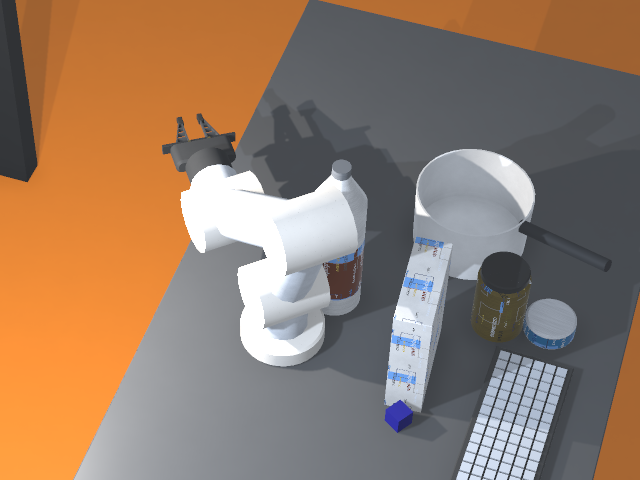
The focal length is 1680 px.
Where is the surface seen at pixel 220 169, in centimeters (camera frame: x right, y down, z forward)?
(-16.2, -11.4, 272.3)

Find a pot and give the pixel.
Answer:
(483, 208)

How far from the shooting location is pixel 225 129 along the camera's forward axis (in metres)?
3.933

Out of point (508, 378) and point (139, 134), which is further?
point (139, 134)

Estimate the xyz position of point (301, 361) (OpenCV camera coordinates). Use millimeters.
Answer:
(-30, 196, 2698)

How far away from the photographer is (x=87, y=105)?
397.0 centimetres

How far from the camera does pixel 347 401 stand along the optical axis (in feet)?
8.724

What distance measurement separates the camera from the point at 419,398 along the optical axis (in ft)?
8.602

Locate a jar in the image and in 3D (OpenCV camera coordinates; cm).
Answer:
[501, 296], at (28.7, 8.9, 265.4)

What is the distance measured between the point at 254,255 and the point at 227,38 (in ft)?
4.579

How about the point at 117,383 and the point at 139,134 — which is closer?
the point at 117,383

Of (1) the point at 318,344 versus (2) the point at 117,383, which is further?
(2) the point at 117,383

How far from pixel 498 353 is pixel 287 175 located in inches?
20.78

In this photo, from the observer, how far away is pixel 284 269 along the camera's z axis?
7.924 feet

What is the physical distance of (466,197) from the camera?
2952mm

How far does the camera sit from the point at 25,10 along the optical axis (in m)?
4.184

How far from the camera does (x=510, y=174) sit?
2.878 meters

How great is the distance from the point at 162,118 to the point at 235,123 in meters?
0.173

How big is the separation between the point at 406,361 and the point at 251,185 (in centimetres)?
38.4
